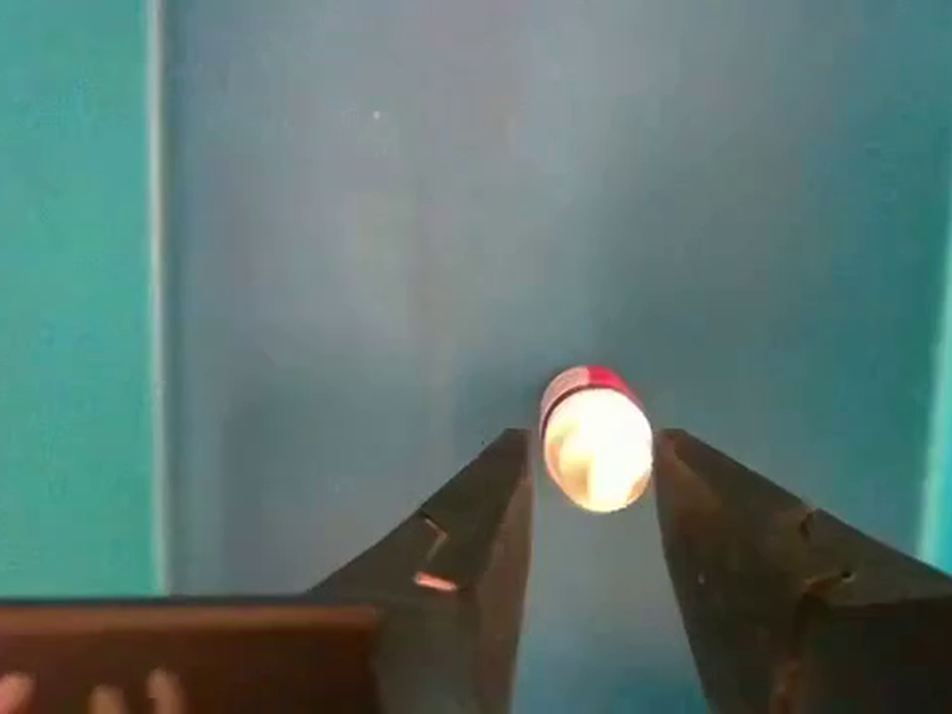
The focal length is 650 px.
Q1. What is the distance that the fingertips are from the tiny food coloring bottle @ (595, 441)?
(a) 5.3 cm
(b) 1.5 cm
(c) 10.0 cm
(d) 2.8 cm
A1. (b) 1.5 cm

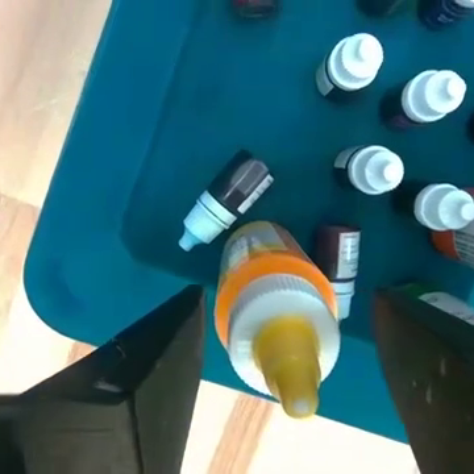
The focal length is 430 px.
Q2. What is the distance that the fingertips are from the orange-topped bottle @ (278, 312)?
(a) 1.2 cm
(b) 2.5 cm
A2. (a) 1.2 cm

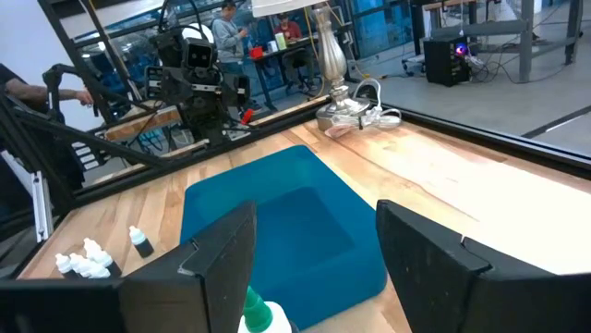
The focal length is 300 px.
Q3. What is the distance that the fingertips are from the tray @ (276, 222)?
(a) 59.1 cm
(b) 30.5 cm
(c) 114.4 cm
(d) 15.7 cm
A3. (b) 30.5 cm

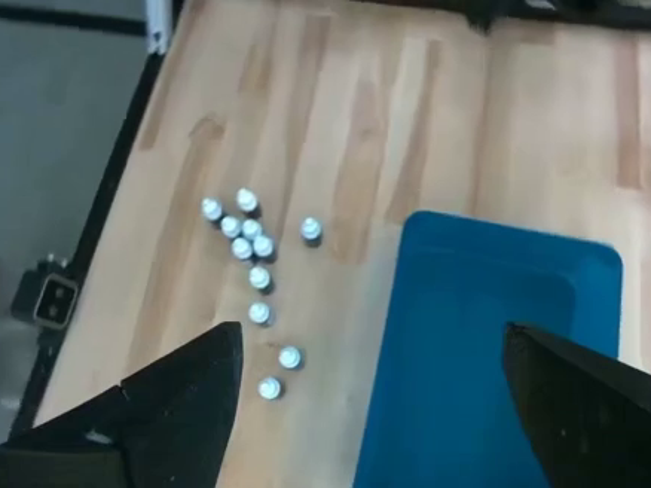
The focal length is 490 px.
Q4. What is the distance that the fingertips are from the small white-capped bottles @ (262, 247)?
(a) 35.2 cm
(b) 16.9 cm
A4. (a) 35.2 cm

